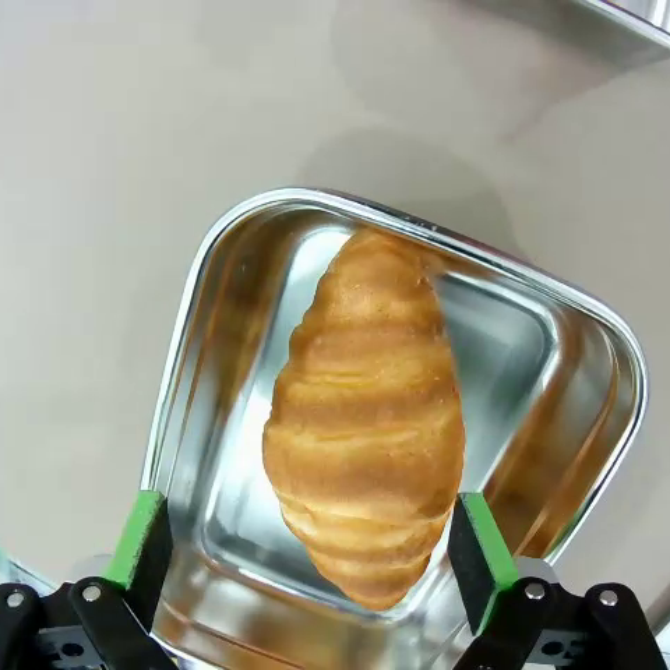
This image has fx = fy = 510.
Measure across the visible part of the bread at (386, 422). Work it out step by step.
Real size ≈ 6.4 cm
Edge pixels: (274, 392), (464, 443)
Size in pixels = √((464 − 274)² + (443 − 392)²) = 197 px
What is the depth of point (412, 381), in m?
0.146
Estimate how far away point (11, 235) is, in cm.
19.6
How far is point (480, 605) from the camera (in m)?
0.098
